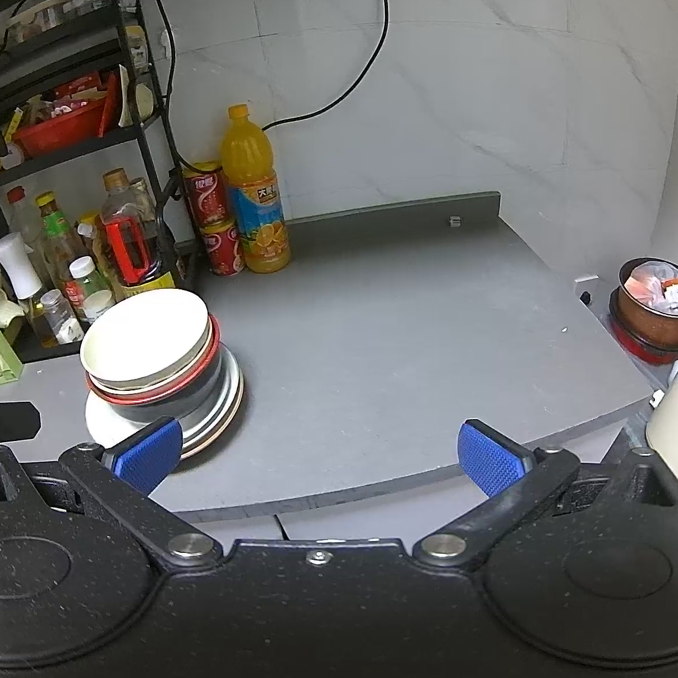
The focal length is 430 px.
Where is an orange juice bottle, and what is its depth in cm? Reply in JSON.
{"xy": [247, 157], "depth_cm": 58.9}
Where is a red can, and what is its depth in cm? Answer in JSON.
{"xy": [221, 240], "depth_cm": 68.1}
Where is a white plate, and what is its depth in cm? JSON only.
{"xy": [148, 336], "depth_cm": 43.1}
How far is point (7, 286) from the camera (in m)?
0.685
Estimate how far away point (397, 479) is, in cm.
39.7
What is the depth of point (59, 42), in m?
0.467
